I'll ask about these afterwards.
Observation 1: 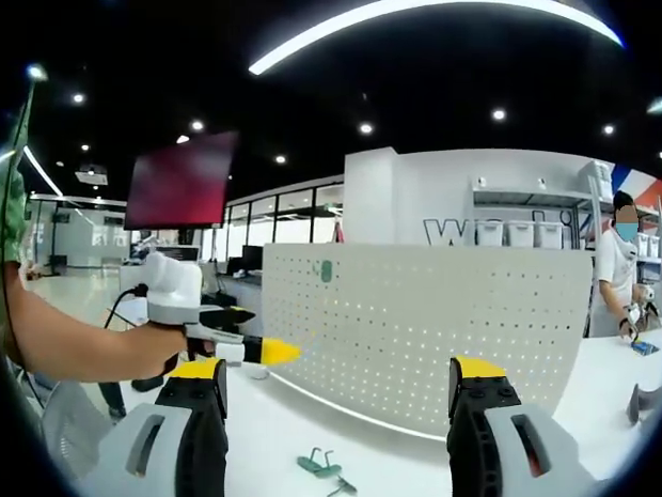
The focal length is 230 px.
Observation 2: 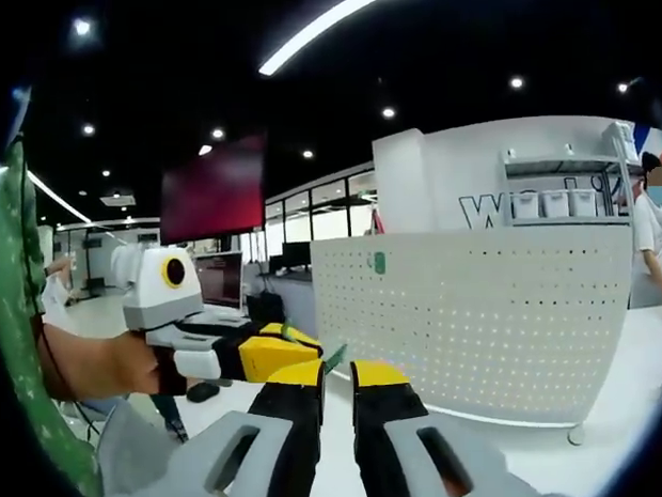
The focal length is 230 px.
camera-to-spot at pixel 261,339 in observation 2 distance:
0.132 m
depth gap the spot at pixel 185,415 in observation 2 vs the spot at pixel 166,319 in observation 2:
0.188 m
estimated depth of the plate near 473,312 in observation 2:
0.310 m
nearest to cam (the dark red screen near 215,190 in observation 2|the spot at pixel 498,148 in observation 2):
The dark red screen near 215,190 in observation 2
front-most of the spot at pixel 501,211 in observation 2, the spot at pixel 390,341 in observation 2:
The spot at pixel 390,341 in observation 2
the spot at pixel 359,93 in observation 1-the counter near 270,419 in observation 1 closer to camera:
The counter near 270,419 in observation 1
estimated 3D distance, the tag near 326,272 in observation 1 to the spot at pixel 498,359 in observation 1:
0.364 m
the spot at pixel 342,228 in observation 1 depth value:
3.058 m
